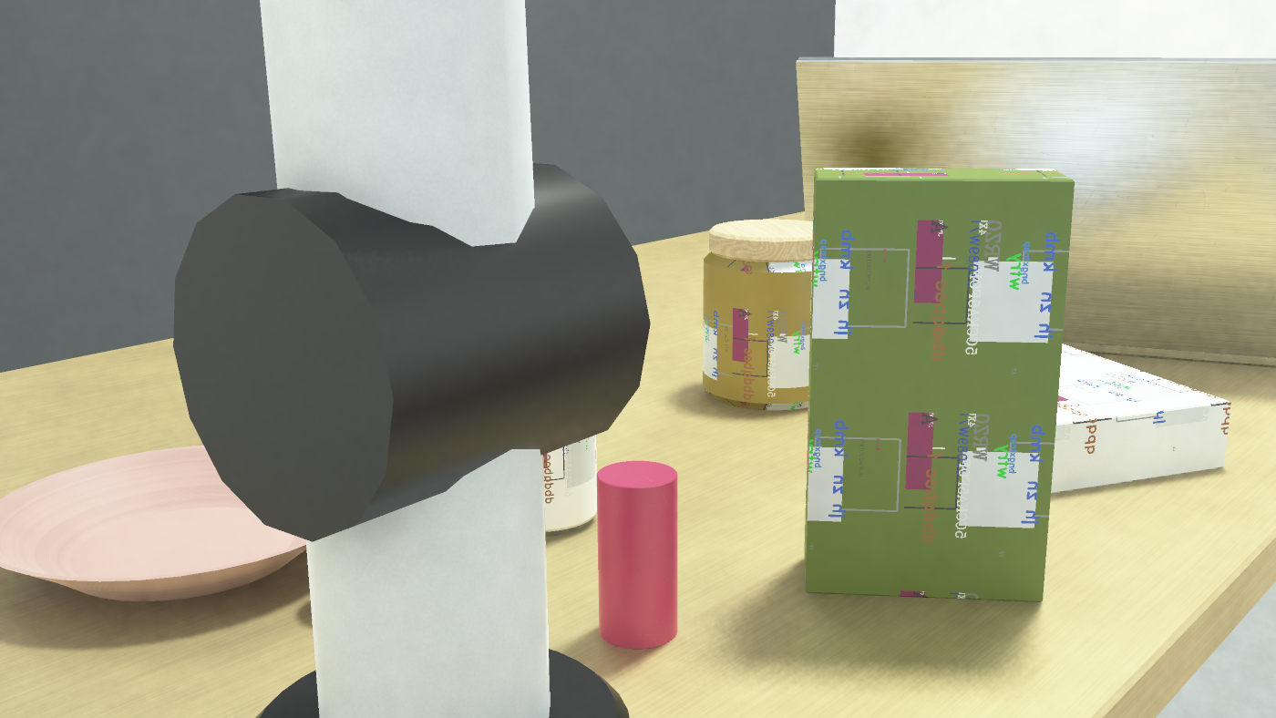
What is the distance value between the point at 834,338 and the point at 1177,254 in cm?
46.0

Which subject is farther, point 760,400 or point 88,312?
point 88,312

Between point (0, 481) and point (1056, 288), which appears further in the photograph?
point (0, 481)

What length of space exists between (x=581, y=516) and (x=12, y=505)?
0.258m

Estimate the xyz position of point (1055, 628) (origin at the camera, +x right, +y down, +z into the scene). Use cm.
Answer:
(16.4, 10.6, 50.9)

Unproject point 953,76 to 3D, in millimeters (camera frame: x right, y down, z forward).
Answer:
(209, -187, 859)

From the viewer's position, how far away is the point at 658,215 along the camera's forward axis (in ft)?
10.447

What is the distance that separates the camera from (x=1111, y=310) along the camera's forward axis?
90.7 cm

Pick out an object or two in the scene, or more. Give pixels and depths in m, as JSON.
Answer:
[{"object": "jar", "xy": [758, 313], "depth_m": 0.779}, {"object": "box", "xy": [934, 380], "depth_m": 0.513}]

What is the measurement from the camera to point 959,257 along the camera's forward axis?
0.500m

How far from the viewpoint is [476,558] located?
0.336 meters

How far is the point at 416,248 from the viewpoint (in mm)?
305

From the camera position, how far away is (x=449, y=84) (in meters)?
0.307

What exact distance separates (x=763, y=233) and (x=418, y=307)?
511 mm

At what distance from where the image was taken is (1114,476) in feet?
2.180

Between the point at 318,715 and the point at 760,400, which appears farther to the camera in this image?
the point at 760,400

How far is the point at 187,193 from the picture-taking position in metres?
2.847

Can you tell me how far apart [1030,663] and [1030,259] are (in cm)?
15.2
